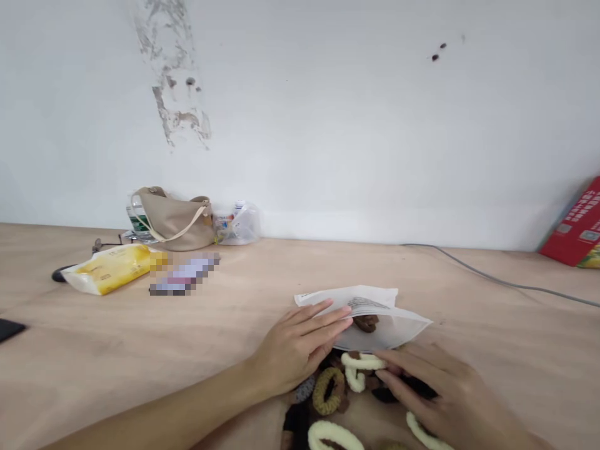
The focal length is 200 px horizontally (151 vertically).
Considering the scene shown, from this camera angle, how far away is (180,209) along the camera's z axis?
497 mm

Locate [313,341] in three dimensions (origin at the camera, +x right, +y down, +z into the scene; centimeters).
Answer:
(1.5, 17.2, 21.9)

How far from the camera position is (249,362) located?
0.222 m

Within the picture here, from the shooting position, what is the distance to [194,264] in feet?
1.579

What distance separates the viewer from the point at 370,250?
0.600 meters

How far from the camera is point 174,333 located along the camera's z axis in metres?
0.298

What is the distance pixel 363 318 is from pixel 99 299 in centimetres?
49.5

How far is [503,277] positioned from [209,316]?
0.631 m

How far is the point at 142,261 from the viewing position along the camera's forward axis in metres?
0.450

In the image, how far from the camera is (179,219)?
511mm

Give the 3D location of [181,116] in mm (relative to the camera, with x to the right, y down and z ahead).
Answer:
(-325, -399, 532)

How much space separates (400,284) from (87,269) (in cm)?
63.6

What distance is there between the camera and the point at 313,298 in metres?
0.345

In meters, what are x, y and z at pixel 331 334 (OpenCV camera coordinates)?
(0.037, 0.169, 0.230)

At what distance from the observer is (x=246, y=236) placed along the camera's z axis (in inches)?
23.02

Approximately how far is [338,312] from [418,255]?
16.66 inches

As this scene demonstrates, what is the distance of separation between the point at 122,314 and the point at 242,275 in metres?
0.218

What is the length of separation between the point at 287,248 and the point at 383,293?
31.6 cm
